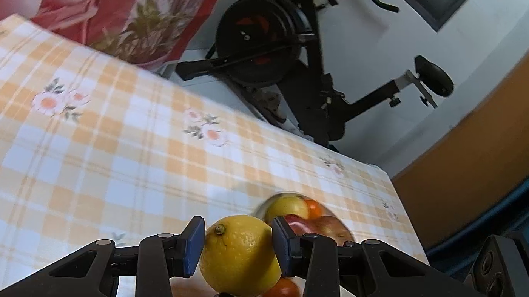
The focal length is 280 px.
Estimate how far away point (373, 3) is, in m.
1.18
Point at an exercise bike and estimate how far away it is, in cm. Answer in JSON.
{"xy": [262, 35], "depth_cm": 126.5}
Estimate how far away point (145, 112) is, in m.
0.33
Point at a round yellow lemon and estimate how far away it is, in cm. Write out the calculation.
Position in the image: (285, 205)
Endpoints: (266, 210), (307, 205)
Size in the image = sqrt((307 - 266)^2 + (210 - 205)^2) = 41 px
True size ≈ 4.7 cm
Distance = focal length * true size / size in the image = 280 * 4.7 / 41 = 32.1 cm
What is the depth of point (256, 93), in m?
1.52
